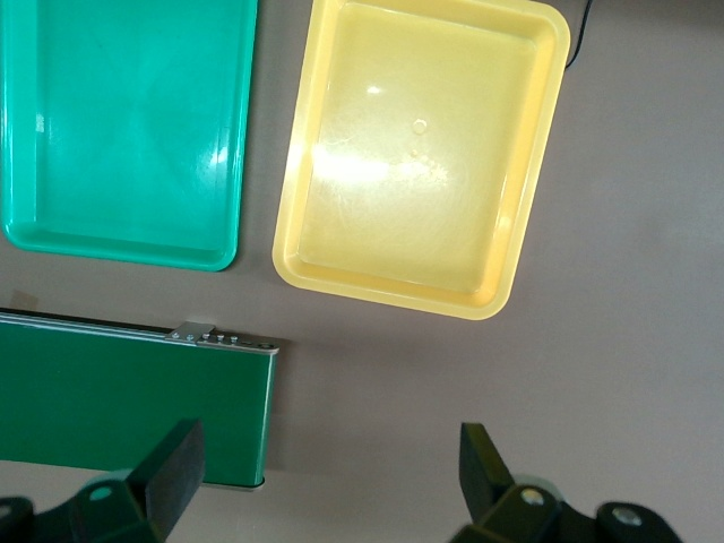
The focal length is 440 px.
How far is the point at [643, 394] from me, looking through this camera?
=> approximately 53.3 cm
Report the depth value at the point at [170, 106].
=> approximately 47.3 cm
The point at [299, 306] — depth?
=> approximately 51.0 cm
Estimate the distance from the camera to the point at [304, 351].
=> approximately 51.8 cm
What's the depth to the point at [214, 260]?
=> approximately 48.0 cm
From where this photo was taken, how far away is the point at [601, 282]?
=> approximately 51.1 cm
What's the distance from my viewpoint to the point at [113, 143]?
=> approximately 47.8 cm
